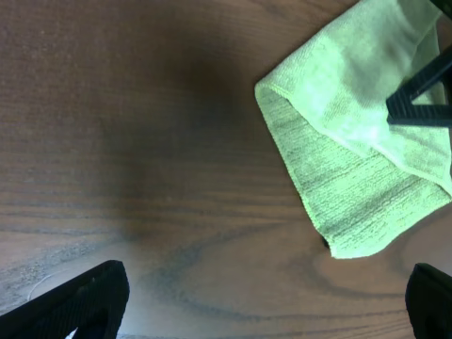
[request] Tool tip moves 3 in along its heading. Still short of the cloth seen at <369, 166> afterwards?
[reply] yes
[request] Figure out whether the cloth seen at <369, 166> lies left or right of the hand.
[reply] Right!
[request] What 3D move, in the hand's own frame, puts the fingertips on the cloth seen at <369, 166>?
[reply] 3.8 in to the right, 1.9 in down, 7.3 in forward
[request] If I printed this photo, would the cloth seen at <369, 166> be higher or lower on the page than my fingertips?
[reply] Higher
